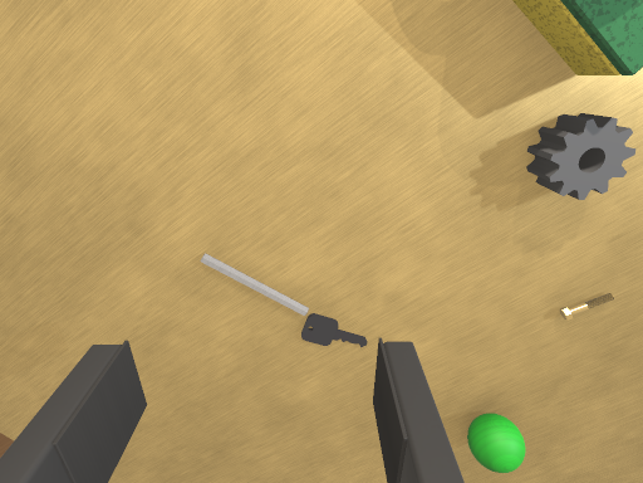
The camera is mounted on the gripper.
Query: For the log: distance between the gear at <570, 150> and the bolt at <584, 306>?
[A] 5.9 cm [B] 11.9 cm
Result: B
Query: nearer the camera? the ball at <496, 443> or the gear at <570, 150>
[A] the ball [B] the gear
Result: B
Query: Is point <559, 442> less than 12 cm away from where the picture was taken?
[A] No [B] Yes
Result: A
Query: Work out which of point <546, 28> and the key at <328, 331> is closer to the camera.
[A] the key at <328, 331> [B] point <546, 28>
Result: B
